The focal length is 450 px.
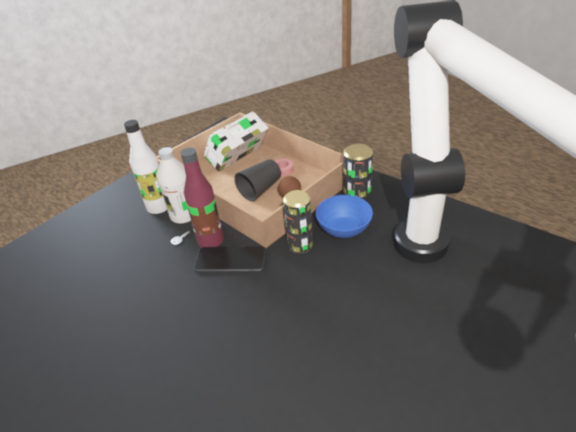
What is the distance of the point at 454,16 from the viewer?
28.89 inches

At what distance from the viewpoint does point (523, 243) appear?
0.936 metres

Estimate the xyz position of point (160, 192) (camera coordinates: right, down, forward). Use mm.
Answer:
(-304, -56, 1076)

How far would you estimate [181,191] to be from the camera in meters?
1.016

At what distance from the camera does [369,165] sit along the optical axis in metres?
1.025

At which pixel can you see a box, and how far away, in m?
[235,141], 1.158 m

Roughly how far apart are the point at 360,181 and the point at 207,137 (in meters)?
0.466

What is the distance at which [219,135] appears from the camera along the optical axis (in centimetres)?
115.0

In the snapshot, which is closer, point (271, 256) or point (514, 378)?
point (514, 378)

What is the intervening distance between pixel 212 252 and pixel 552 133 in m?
0.661

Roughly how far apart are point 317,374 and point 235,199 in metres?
0.509

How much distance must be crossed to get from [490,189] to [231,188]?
1848 millimetres

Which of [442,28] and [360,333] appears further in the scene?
[360,333]

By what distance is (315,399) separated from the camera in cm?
71.3

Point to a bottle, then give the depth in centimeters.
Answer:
(201, 202), 91.3 centimeters

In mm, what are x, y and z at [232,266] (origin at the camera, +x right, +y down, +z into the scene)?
(-115, 105, 936)

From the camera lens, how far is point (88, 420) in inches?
28.12

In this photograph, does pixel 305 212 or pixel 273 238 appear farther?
pixel 273 238

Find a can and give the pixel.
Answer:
(298, 221)

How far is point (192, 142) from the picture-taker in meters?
1.223
